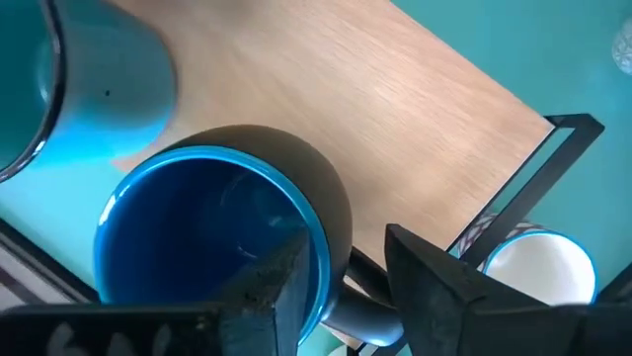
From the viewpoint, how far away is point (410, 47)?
0.194 meters

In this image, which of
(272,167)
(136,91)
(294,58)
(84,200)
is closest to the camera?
(272,167)

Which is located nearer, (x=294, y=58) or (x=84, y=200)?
(x=294, y=58)

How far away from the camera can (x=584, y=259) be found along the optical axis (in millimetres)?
242

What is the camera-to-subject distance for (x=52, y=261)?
1.319ft

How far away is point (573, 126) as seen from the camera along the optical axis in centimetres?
16.5

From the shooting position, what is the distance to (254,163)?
10.0 centimetres

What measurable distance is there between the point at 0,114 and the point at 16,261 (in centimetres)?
30.6

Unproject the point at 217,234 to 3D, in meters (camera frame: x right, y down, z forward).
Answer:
(-0.051, 0.027, 0.161)

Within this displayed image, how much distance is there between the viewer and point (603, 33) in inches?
11.95

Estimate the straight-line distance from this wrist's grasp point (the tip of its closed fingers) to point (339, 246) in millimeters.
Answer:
5

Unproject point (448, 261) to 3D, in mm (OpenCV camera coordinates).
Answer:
(31, 19, 76)

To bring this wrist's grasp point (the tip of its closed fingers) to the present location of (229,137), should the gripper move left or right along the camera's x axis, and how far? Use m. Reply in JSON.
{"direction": "left", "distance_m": 0.041}

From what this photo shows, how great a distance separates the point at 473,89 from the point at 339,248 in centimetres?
14.3

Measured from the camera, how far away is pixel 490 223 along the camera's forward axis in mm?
173

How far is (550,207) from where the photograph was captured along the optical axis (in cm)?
33.0

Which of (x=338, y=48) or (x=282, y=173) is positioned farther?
(x=338, y=48)

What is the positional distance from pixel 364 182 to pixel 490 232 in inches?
3.08

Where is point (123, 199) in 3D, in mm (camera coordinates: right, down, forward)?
(-68, 6, 111)

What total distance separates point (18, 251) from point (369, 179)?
0.456 meters

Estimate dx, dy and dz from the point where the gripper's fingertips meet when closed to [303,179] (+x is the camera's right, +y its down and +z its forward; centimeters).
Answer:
(-1.5, -2.0, -0.3)

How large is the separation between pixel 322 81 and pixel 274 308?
0.561ft

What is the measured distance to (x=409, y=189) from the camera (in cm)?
20.6

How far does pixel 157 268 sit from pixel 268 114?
117mm

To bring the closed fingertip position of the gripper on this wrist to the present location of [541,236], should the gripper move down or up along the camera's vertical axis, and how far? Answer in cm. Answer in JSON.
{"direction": "down", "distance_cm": 2.8}

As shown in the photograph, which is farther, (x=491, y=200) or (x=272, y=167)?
(x=491, y=200)

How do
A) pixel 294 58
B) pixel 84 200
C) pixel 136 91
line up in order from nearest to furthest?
pixel 136 91
pixel 294 58
pixel 84 200
